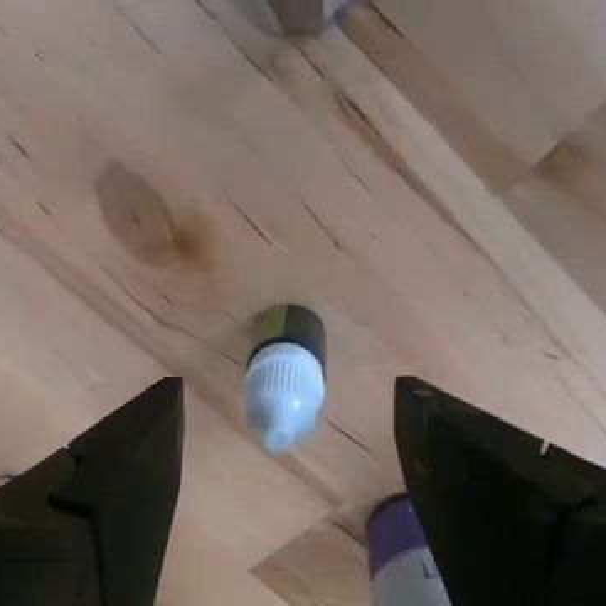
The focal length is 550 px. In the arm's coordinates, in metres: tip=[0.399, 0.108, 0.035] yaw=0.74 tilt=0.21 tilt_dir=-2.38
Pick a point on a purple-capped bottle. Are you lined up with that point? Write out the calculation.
Purple-capped bottle: at (408, 583)
Spot straight below the gripper: (295, 397)
Error right in the image ≈ 0.029 m
Error up in the image ≈ -0.056 m
Image right, in the arm's axes = (cos(yaw), sin(yaw)) = (cos(0.74), sin(0.74)) = (0.738, 0.674)
Image up, in the arm's axes = (-sin(yaw), cos(yaw)) = (-0.674, 0.738)
Move = error right · image right + error up · image up = 0.029 · (0.738, 0.674) + (-0.056) · (-0.674, 0.738) = (0.059, -0.022) m
Target = tip + move = (0.399, 0.108) + (0.059, -0.022) = (0.458, 0.086) m
Distance to move = √(0.059² + (-0.022)²) = 0.063 m
Lined up (within 0.02 m)? 0.063 ≥ 0.02, so no
